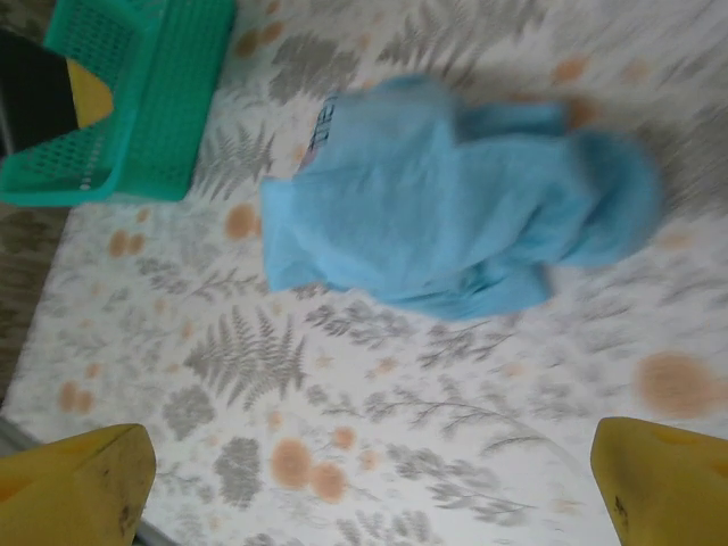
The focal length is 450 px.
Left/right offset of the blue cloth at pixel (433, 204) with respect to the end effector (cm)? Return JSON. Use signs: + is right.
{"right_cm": 4.3}
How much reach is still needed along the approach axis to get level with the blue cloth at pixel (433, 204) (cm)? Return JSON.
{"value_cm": 20.6}
